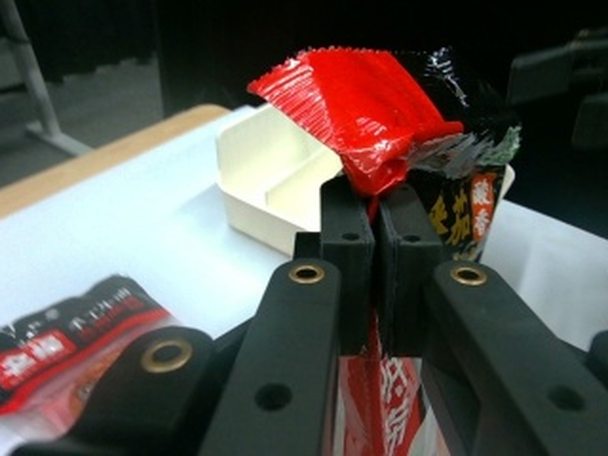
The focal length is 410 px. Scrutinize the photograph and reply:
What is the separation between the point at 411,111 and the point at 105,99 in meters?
2.270

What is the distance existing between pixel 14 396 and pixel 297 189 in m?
0.250

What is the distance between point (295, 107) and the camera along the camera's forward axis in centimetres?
10.2

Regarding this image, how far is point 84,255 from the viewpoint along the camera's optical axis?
0.366 meters

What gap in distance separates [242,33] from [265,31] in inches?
3.95

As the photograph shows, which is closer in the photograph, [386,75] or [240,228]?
[386,75]

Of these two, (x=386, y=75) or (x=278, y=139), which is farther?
(x=278, y=139)

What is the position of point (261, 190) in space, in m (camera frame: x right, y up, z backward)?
(-0.042, 0.037, -0.421)

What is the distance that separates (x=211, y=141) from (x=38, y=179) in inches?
7.49

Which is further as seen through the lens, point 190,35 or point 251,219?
point 190,35

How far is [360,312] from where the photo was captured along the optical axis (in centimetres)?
8.6

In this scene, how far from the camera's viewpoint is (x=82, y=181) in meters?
0.446

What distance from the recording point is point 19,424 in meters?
0.256

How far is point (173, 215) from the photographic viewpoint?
41.3 centimetres

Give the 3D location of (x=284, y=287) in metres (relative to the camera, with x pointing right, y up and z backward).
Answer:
(-0.003, -0.010, -0.072)

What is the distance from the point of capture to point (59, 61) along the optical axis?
2.093m

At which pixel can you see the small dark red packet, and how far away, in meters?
(59, 346), 0.290 meters

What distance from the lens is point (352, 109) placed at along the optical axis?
102mm
